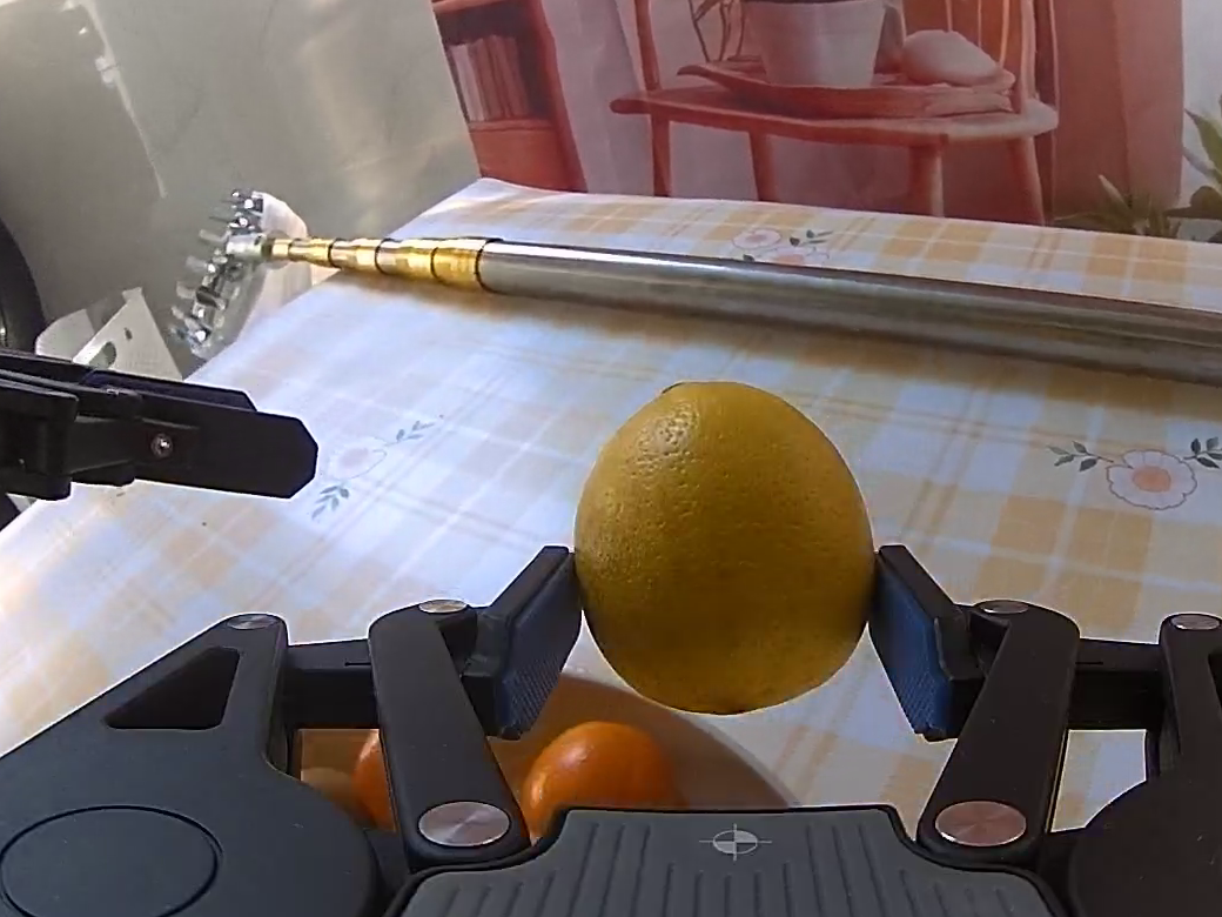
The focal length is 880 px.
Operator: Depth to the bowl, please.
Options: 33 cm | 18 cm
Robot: 18 cm
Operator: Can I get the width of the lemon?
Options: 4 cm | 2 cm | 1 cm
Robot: 4 cm
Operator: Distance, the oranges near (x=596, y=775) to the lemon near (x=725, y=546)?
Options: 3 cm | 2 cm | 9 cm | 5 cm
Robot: 9 cm
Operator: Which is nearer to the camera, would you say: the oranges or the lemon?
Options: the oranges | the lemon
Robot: the lemon
